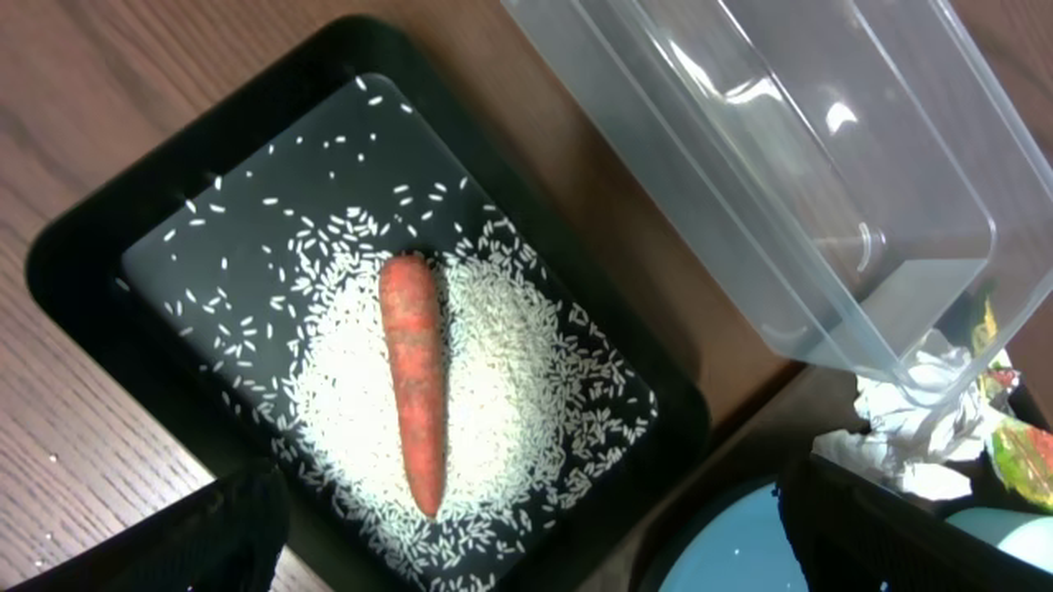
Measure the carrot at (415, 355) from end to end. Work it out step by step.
Physical size ≈ 12.9 cm
Edge pixels: (403, 257), (435, 515)
Size in the image = √((435 - 403)² + (515 - 257)²) = 260 px
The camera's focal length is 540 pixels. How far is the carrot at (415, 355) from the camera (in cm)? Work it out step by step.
Distance = focal length · physical size / size in the image = 540 · 12.9 / 260 = 26.8 cm
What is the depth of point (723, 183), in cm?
23.5
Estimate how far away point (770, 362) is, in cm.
32.8
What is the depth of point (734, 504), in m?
0.303
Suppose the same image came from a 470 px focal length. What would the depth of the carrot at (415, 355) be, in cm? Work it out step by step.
Distance = focal length · physical size / size in the image = 470 · 12.9 / 260 = 23.3 cm
